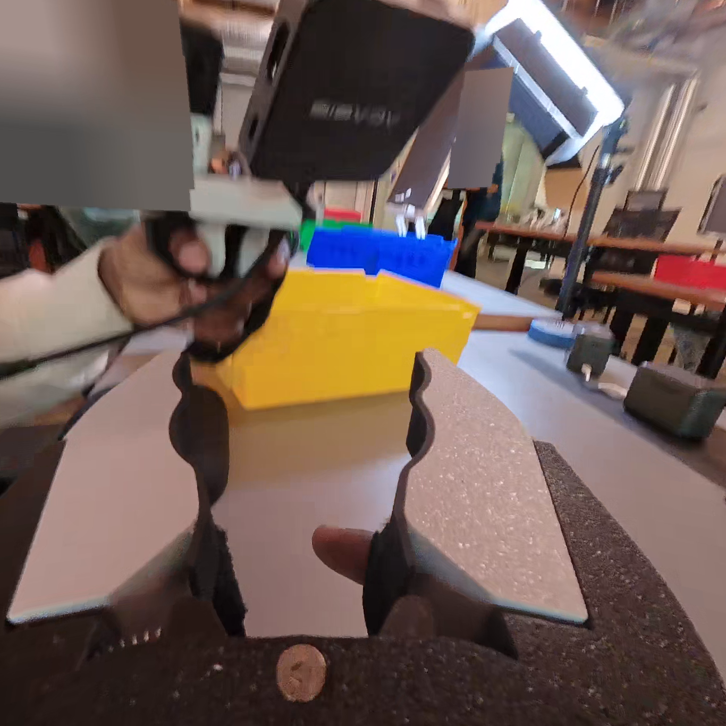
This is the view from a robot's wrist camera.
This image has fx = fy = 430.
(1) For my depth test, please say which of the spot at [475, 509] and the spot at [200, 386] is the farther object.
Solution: Probably the spot at [200, 386].
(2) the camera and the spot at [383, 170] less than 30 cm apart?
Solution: yes
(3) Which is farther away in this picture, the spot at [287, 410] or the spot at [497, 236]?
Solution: That would be the spot at [497, 236].
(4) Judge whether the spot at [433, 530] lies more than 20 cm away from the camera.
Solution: no
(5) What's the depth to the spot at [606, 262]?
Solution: The spot at [606, 262] sits about 253.8 cm away.
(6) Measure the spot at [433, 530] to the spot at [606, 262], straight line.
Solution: About 283.6 cm apart.
